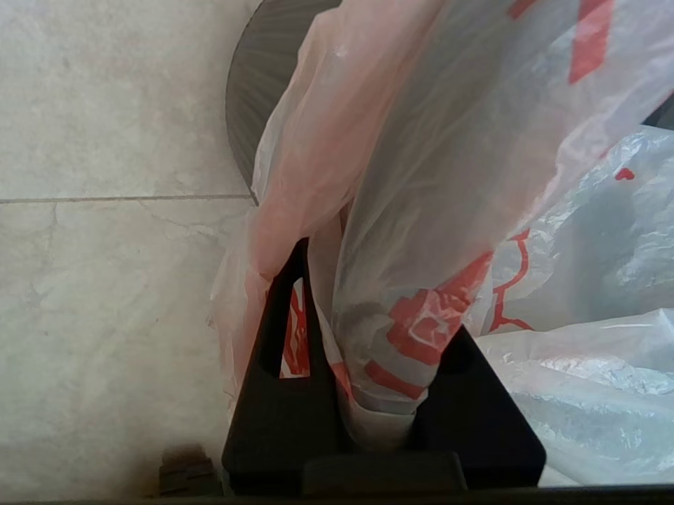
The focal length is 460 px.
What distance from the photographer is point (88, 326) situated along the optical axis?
380mm

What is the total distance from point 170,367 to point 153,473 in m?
0.122

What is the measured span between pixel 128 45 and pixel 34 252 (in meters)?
0.174

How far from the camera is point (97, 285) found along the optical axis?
1.214 ft

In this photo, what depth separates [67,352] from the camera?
14.94 inches

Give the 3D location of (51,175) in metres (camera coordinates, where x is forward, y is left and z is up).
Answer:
(0.327, 0.213, 0.057)

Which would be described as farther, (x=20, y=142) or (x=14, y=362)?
(x=14, y=362)

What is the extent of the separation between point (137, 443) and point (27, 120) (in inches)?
12.18

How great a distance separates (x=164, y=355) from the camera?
1.379 feet

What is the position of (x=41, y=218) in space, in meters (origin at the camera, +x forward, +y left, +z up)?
(0.335, 0.227, 0.026)

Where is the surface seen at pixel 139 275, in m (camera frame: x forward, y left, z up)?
(0.383, 0.170, -0.020)

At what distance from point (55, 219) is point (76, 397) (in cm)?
16.8

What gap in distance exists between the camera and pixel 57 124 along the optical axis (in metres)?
0.318

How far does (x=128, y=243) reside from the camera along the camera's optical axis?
0.369m

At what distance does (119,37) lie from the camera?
316 millimetres

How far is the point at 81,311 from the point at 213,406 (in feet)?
0.539

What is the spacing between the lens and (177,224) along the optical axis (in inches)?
15.01

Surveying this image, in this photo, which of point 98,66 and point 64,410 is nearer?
point 98,66

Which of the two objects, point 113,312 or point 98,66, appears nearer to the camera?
point 98,66

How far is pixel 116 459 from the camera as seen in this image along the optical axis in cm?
43.0

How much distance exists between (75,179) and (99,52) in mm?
94
